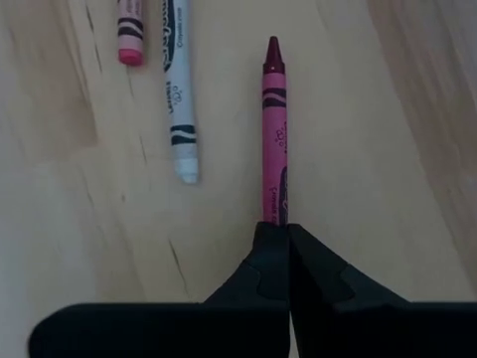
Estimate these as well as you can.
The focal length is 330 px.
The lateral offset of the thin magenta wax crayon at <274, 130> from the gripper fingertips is 0.5 cm left.
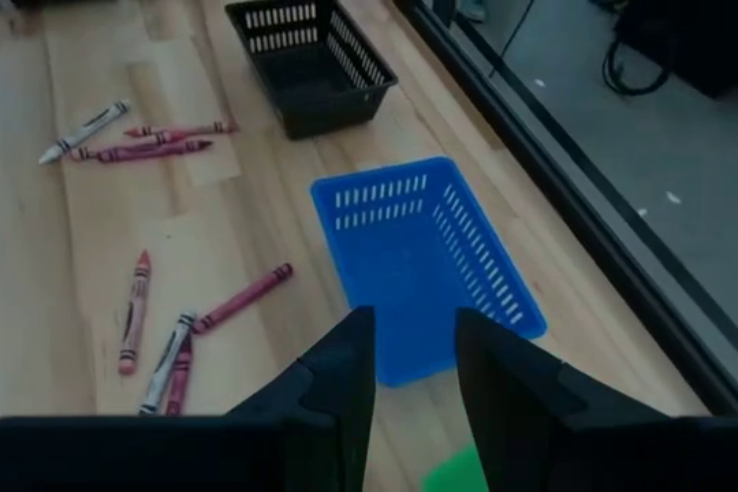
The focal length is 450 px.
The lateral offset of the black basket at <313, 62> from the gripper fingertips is 7.9 cm left.
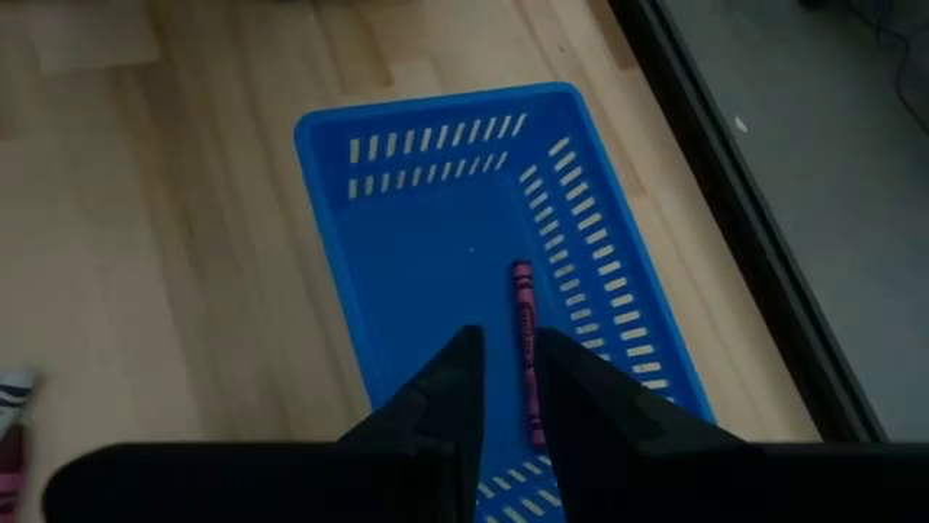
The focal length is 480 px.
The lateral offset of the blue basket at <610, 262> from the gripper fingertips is 4.6 cm right.
